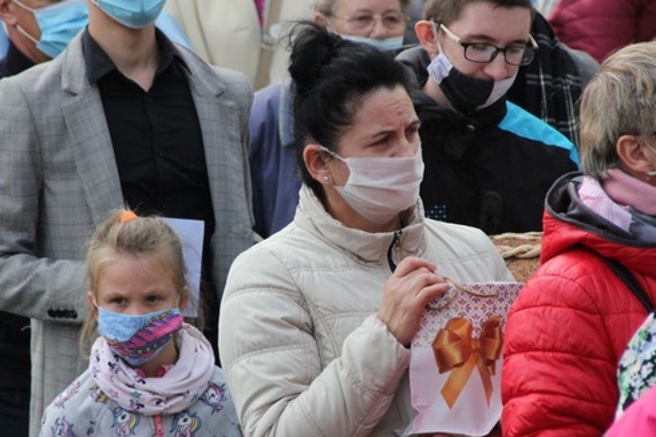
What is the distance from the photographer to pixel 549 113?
36.6 feet

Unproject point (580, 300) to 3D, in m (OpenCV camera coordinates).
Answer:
(0.52, 0.17, 6.67)

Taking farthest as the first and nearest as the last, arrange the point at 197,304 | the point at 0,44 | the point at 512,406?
the point at 0,44 → the point at 197,304 → the point at 512,406

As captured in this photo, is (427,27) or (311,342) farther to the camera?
(427,27)

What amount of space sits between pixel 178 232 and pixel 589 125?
8.40ft

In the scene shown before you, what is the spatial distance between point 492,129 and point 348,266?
2.45 m

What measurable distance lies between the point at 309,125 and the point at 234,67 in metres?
6.27

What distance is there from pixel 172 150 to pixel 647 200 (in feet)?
11.5

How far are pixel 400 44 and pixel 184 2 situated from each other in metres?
1.54

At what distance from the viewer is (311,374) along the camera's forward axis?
24.9 feet

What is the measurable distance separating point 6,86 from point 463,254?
2.57 meters

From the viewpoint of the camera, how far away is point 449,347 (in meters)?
7.35

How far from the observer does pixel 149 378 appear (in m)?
8.98

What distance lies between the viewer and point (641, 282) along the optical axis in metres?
6.76

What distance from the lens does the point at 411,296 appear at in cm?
721

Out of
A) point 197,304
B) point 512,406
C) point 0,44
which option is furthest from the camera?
point 0,44

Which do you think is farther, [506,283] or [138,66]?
[138,66]

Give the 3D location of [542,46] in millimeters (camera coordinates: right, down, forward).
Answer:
(753, -603, 11362)

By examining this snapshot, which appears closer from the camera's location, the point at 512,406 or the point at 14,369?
the point at 512,406

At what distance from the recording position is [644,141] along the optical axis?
7.06 metres

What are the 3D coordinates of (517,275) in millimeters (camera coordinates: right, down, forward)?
(498, 150, 8522)

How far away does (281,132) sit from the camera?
11502 mm

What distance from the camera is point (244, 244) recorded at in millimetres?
10192
